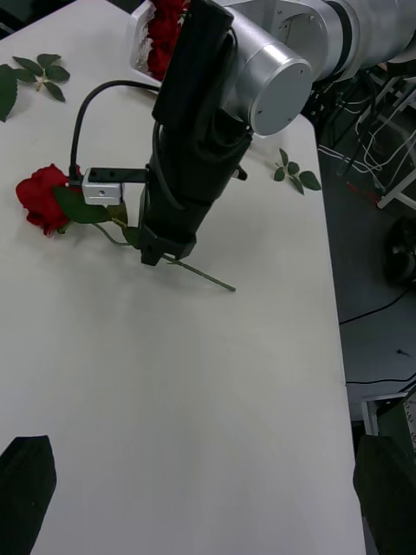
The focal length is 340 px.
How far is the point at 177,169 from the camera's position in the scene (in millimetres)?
320

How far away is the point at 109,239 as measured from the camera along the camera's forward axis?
0.46 m

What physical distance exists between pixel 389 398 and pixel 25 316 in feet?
2.22

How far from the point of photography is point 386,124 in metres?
3.55

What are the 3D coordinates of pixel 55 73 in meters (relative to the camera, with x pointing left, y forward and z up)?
(0.279, 0.621, 0.378)

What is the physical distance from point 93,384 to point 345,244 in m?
2.13

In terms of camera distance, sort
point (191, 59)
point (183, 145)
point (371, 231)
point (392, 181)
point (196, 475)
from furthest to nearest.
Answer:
point (392, 181), point (371, 231), point (196, 475), point (183, 145), point (191, 59)

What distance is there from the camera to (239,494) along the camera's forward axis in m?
0.35

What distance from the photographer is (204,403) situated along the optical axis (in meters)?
0.39

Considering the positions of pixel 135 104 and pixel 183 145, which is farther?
pixel 135 104

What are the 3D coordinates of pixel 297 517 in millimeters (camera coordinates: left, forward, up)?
(-99, 362, -259)

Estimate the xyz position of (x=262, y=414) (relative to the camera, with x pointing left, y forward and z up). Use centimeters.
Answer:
(-6.8, 41.4, -16.7)

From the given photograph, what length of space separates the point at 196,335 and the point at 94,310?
0.13 m

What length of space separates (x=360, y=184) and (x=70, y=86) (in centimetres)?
271.9

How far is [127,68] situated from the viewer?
2.247ft

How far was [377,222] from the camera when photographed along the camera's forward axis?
255.7 centimetres

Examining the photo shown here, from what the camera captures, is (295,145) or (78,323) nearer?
(78,323)

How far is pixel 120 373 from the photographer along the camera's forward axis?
0.37 m

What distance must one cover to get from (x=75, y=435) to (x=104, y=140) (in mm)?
468

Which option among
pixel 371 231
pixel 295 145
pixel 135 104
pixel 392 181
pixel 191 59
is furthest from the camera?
pixel 392 181

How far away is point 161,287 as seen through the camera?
1.496 ft

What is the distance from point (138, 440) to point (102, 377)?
74 millimetres

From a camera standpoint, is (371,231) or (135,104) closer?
(135,104)
